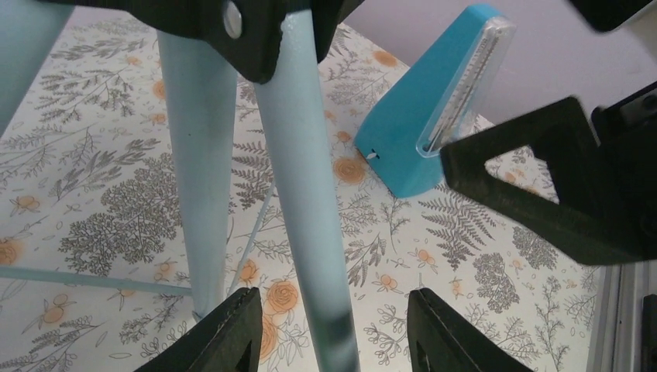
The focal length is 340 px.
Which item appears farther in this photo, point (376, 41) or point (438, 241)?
point (376, 41)

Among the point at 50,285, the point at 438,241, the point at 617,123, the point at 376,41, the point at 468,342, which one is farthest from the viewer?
the point at 376,41

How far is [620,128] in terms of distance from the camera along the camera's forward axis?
13.6cm

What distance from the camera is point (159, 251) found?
28.7 centimetres

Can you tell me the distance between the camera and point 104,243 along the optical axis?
0.913 ft

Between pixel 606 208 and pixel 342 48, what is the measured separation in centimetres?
52.6

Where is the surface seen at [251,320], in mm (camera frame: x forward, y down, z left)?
(84, 34, 20)

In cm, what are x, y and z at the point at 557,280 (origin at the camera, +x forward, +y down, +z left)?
(39.2, 11.3, -26.9)

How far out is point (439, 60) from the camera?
1.043 ft

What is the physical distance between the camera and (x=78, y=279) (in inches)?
10.06

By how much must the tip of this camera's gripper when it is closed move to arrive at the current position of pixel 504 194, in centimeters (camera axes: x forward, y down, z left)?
(1.1, -3.2, -5.4)

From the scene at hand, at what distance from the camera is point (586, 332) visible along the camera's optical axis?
0.359 m

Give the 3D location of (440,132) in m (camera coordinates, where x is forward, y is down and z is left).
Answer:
(0.359, -0.056, -0.119)

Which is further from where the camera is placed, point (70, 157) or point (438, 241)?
point (438, 241)

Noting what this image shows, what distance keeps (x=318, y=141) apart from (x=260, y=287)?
251mm

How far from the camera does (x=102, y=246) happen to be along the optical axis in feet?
0.908

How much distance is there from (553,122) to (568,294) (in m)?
0.354

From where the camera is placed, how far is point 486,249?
0.391 meters

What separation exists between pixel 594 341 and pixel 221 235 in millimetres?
417

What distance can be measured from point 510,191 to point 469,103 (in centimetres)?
27.2

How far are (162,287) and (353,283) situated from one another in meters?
0.167

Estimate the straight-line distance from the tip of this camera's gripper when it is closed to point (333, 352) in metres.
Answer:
0.013

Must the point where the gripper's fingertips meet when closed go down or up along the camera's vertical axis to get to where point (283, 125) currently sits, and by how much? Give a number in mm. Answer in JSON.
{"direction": "up", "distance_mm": 46}

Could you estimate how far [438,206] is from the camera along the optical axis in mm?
411

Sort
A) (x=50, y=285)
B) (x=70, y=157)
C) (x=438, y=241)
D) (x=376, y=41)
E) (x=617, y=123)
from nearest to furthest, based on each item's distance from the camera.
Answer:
(x=617, y=123) < (x=50, y=285) < (x=70, y=157) < (x=438, y=241) < (x=376, y=41)

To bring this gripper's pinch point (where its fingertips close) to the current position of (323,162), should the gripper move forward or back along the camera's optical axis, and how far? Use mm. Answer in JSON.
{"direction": "back", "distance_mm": 23}

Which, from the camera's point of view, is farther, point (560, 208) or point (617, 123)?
point (617, 123)
